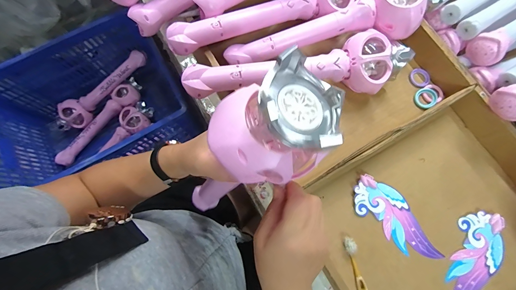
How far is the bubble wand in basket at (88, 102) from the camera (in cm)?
81.4
